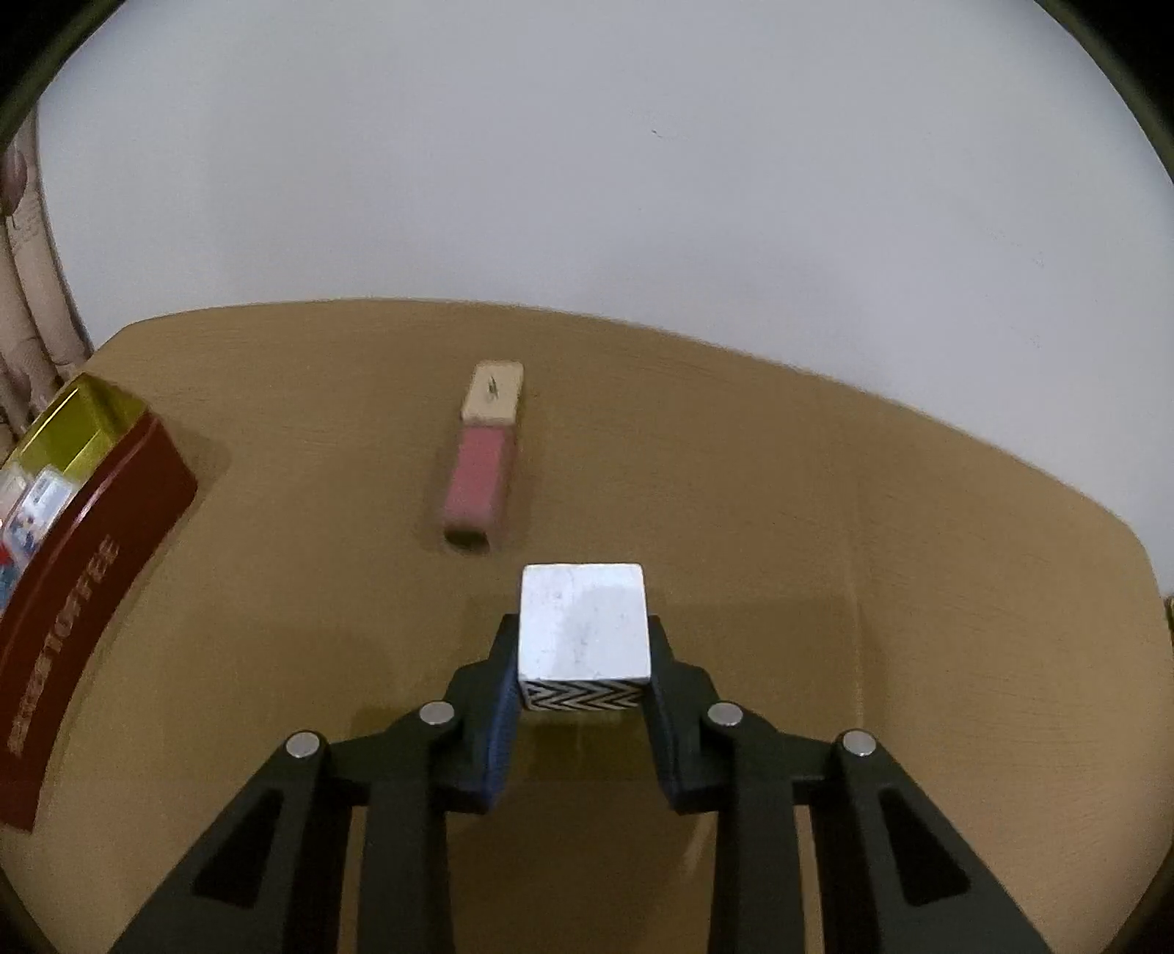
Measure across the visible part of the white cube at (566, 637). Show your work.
Real size ~ 2.9 cm
Endpoints: (519, 637), (649, 637)
Size in the image = 649 - 519 = 130 px
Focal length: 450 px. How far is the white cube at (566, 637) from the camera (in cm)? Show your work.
Depth = focal length * real size / size in the image = 450 * 2.9 / 130 = 10.0 cm
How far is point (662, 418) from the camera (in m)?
0.181
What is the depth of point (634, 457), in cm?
16.6
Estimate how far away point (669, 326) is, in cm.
24.8
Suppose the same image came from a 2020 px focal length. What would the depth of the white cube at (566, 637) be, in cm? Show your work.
Depth = focal length * real size / size in the image = 2020 * 2.9 / 130 = 45.1 cm
